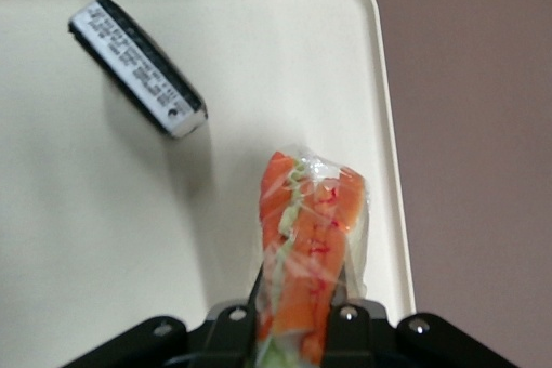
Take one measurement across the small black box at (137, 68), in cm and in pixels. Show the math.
Physical span ~ 2.7 cm
Endpoints: (119, 86), (159, 50)
Span in the image = sqrt((159 - 119)**2 + (86 - 50)**2) = 54 px
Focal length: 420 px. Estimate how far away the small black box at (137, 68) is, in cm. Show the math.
Depth = focal length * physical span / span in the image = 420 * 2.7 / 54 = 21.0 cm
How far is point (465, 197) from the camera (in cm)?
31.0
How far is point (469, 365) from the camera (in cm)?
8.7
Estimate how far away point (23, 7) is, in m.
0.24
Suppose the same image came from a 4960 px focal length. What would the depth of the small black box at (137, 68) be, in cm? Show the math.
Depth = focal length * physical span / span in the image = 4960 * 2.7 / 54 = 248.0 cm
